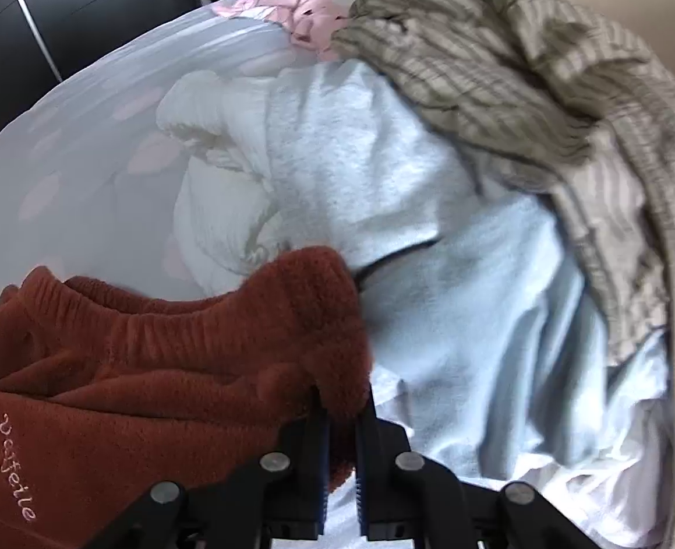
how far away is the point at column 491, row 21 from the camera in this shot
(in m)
0.179
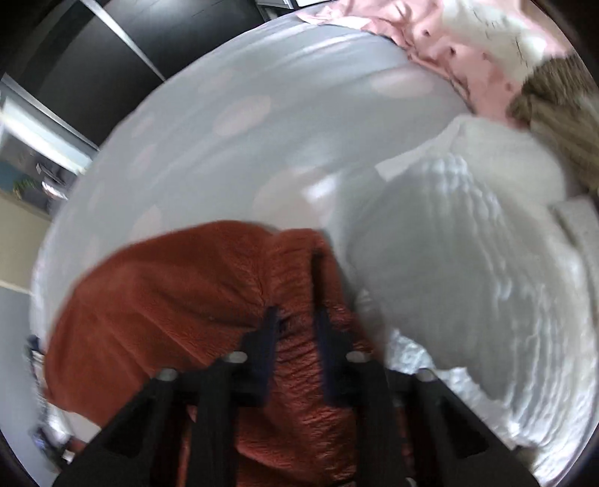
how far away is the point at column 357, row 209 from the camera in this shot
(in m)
0.177
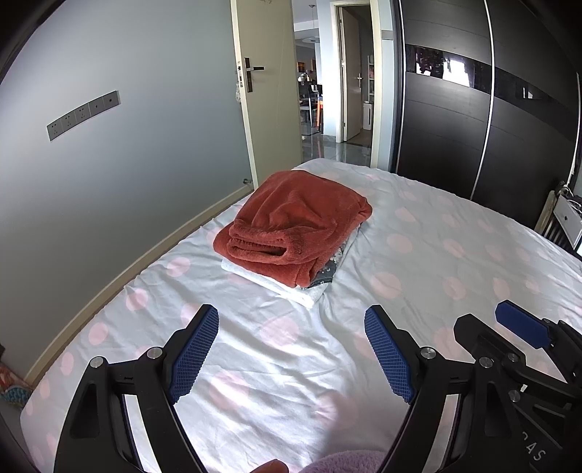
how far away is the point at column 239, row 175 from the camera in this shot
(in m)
1.713
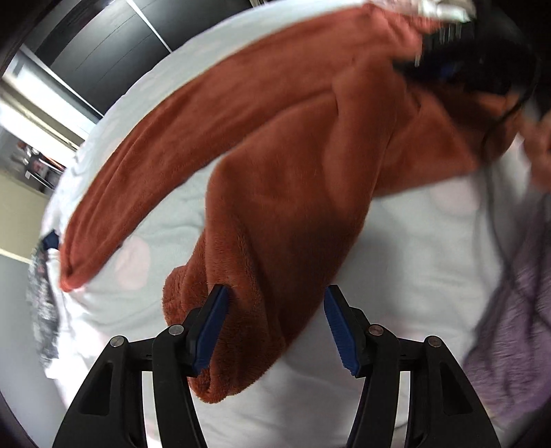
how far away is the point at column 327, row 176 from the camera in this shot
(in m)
0.138
